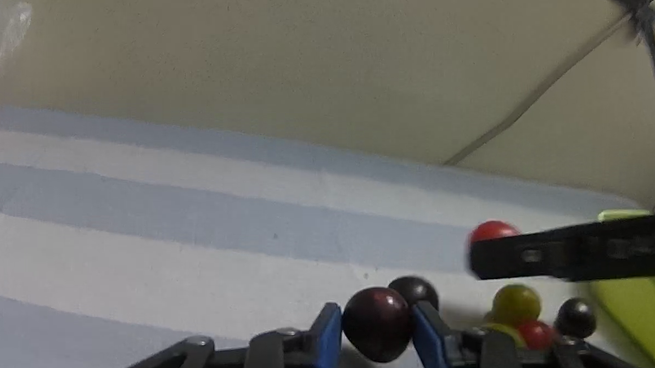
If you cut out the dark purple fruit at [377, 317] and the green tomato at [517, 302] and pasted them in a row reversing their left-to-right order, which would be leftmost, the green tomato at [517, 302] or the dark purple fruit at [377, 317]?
the green tomato
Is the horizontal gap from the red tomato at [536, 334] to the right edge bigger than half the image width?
no
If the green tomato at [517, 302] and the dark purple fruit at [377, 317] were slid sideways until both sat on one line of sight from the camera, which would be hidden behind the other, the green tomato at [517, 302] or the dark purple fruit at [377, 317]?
the green tomato
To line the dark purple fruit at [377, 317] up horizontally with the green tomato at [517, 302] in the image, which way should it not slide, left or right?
left
